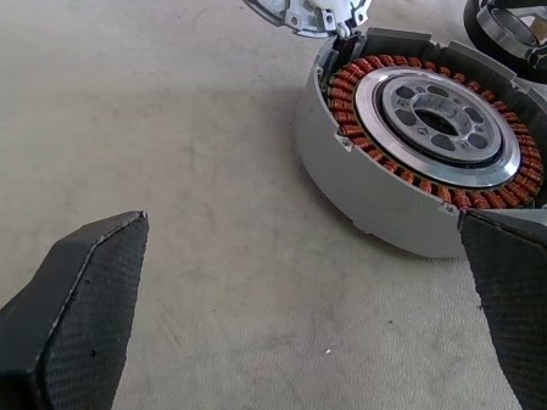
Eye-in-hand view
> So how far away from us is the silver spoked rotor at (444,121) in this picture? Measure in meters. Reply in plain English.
Around 0.150 meters.
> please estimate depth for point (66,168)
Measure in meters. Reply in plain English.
Depth: 0.123 meters.
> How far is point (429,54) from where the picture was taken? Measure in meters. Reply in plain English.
Approximately 0.162 meters.
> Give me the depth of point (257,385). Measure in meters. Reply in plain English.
That's 0.100 meters.
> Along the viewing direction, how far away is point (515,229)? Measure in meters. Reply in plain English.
0.081 meters.
